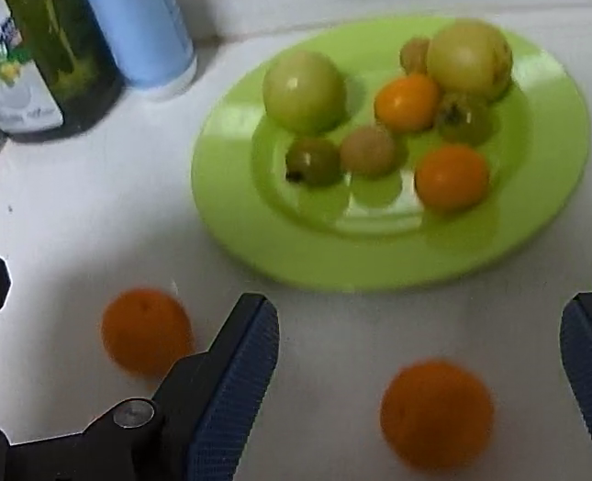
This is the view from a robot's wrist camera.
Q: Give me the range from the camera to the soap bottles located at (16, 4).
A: 323 millimetres
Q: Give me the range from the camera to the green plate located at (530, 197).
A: 244 millimetres
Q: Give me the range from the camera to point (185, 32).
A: 389 millimetres
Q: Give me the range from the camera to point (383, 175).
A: 294 millimetres
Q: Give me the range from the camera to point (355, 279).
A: 242 millimetres
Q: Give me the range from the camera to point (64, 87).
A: 379 millimetres
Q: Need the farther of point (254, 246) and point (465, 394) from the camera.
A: Point (254, 246)
